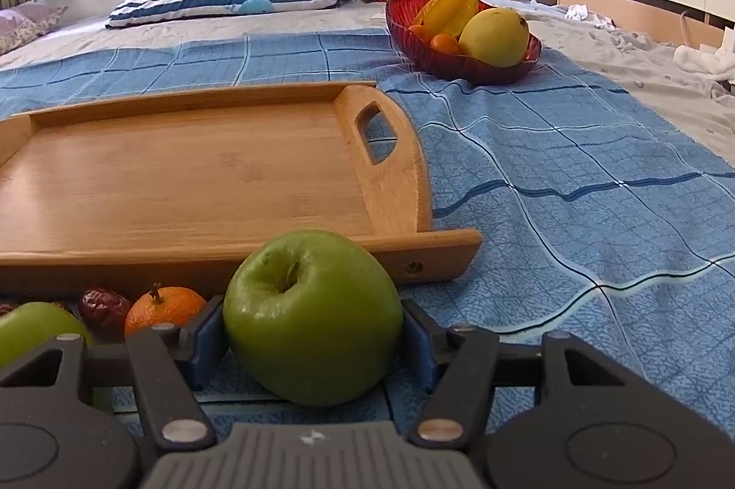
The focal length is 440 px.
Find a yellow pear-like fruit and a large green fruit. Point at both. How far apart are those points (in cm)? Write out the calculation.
Yellow pear-like fruit: at (494, 36), depth ~ 46.0 cm
Large green fruit: at (311, 306), depth ~ 11.0 cm
Gap across the image ~ 30.4 cm
Depth gap = 46.0 - 11.0 = 35.0 cm
Total distance = sqrt(gap across the image**2 + depth gap**2) = sqrt(30.4**2 + 35.0**2) = 46.4 cm
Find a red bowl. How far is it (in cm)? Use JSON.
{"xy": [402, 7], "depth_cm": 56.8}
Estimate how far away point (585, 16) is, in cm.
107.8
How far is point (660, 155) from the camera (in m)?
0.298
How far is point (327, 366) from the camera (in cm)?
10.9
